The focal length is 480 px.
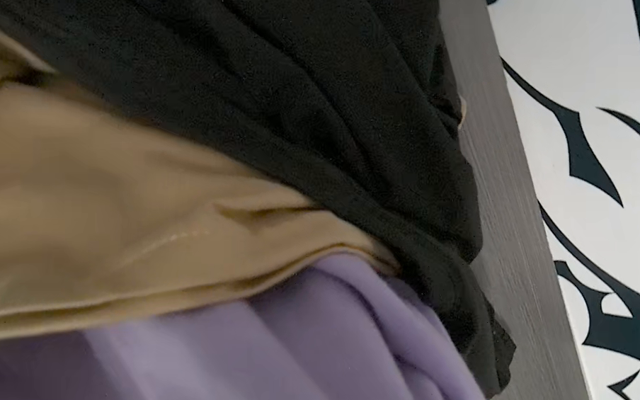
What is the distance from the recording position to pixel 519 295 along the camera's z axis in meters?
0.441

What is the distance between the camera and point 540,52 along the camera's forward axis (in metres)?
0.408

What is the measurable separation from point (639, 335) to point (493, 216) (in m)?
0.225

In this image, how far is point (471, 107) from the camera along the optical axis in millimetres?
409

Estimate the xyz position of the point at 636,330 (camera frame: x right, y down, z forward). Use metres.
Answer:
(0.343, 0.131, 0.440)

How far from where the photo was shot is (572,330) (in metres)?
0.519

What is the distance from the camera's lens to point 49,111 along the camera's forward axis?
155mm

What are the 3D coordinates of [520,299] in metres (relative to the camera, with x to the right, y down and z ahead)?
(0.201, 0.093, 0.442)

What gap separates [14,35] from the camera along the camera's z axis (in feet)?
0.505

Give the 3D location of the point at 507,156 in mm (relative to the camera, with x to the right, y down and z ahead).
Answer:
(176, -41, 429)

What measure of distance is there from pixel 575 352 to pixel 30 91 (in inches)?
20.79

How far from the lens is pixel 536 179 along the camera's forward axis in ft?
1.540

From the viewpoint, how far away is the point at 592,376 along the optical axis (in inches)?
20.65

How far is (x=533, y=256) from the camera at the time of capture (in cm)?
45.0
